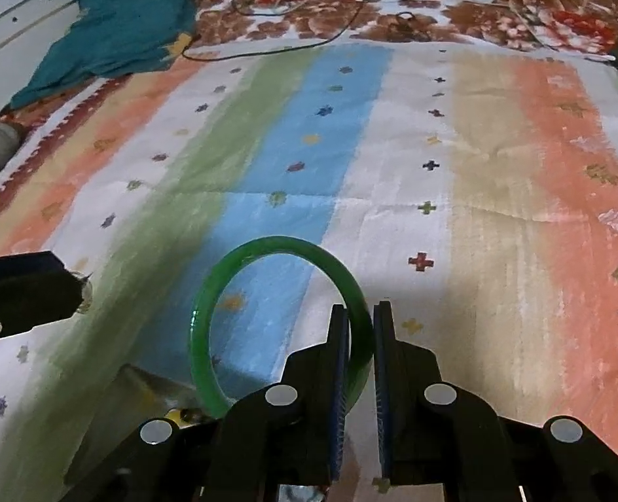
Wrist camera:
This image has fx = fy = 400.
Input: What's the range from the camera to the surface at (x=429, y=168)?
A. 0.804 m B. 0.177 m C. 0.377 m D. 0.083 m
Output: C
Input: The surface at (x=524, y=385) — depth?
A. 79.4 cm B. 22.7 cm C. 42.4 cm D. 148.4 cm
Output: B
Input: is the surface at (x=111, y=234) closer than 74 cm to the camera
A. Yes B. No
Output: A
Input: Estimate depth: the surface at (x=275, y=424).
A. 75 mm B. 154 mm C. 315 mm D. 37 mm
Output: A
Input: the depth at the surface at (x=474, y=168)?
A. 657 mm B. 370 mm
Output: B
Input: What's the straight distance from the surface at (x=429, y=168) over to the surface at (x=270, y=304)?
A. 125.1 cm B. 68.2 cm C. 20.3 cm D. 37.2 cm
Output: C
